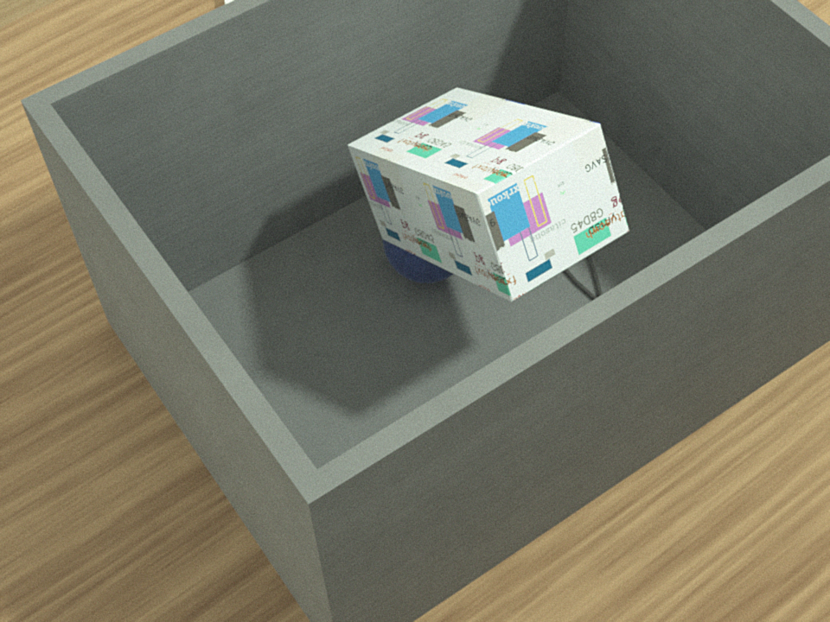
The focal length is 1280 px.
Distance of the box at (491, 189) relative to pixel (264, 384)? No need to be exact.
Answer: Roughly 10 inches.
Pick the nearer of the box at (491, 189) and pixel (264, 384).
Answer: The box at (491, 189).
Estimate the depth separation of pixel (441, 284) relative to pixel (103, 71). No need to be exact.
Answer: Roughly 7 inches.
